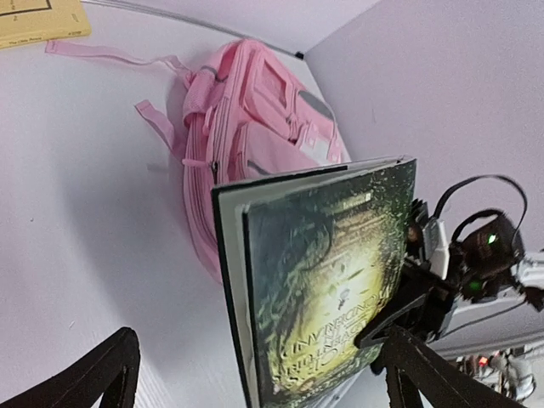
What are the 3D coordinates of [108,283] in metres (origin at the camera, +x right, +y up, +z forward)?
(-0.170, -0.092, 0.275)

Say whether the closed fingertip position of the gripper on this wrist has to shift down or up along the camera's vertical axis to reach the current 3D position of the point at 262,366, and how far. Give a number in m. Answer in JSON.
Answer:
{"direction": "down", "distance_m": 0.057}

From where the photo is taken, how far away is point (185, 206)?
0.365 metres

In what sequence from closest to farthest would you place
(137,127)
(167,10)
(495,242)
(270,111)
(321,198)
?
1. (321,198)
2. (495,242)
3. (137,127)
4. (270,111)
5. (167,10)

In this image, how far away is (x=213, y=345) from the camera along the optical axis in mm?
335

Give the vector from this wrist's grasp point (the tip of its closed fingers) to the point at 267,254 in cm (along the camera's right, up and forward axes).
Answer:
(0.1, 2.5, 4.4)

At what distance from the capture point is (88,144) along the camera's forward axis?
0.307 meters

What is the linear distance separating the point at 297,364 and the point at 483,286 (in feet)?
0.828

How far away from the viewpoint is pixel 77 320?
9.30 inches

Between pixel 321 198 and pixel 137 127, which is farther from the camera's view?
pixel 137 127

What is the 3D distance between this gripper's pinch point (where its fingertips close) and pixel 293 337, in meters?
0.089

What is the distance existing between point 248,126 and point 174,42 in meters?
0.258

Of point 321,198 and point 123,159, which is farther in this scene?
point 123,159

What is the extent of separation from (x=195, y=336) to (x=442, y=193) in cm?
67.8

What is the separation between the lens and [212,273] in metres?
0.369

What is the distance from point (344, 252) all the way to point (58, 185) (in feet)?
0.981

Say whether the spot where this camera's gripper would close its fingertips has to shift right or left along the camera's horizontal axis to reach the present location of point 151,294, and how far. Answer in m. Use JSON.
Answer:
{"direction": "left", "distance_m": 0.131}

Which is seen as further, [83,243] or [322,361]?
[83,243]

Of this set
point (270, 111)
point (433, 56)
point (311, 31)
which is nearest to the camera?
point (270, 111)

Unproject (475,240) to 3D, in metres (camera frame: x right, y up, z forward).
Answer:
(0.236, -0.046, 0.263)

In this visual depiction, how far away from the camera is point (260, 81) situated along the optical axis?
16.75 inches

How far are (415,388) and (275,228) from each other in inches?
3.58

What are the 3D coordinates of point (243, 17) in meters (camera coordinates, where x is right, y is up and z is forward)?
(-0.053, 0.449, 0.621)

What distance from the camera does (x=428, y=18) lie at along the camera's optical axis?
0.598m

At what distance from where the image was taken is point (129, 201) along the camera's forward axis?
1.069 feet

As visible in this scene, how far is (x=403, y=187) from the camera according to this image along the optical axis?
0.185 meters

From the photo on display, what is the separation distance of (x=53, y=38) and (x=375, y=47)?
0.785 metres
